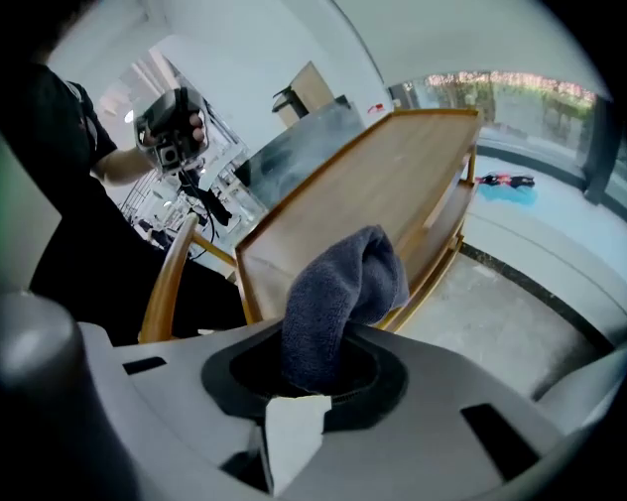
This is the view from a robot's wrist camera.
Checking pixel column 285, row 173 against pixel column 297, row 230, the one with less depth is pixel column 297, row 230.
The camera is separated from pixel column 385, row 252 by 0.110m.
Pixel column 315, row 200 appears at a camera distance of 0.295m.
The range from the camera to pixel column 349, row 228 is 0.212m.
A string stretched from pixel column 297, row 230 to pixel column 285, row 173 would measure 0.289m.
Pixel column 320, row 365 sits 0.075m from the camera.
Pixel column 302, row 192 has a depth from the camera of 0.344m.
